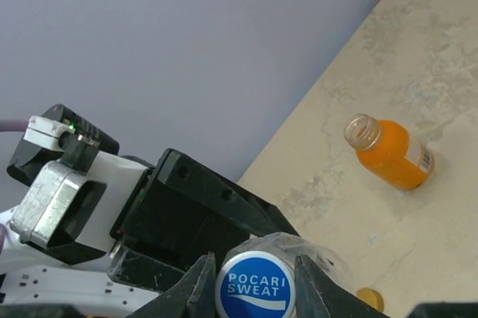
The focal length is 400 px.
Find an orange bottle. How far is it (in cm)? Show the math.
Location: (392, 155)
Opposite edges: (372, 171), (405, 128)
Size in pixels = √((405 − 372)² + (171 − 128)²) = 54 px
True size ≈ 6.1 cm
Distance from the camera = focal length × true size ÷ size in pixels = 400 × 6.1 ÷ 54 = 45.2 cm
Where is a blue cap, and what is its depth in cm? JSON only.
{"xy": [254, 284], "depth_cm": 12.2}
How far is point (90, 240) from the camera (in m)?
0.245
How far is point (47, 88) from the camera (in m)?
0.654
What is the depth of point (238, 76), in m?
0.738
